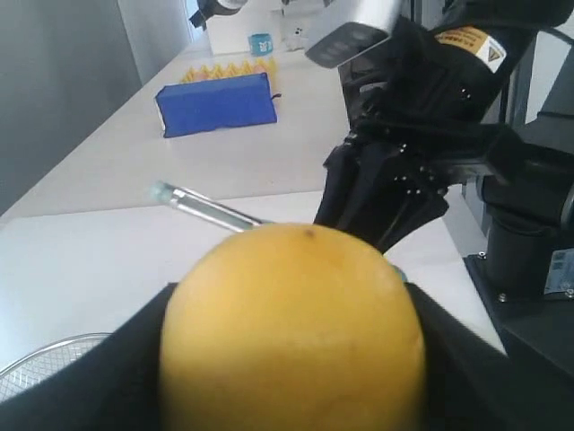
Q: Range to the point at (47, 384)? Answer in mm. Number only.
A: 71
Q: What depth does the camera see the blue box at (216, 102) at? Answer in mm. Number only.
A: 1119
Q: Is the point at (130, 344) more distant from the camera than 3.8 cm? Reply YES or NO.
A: YES
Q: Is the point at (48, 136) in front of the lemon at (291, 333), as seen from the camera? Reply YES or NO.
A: NO
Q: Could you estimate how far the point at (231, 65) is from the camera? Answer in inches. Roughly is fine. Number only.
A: 57
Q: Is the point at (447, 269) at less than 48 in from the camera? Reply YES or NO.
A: YES
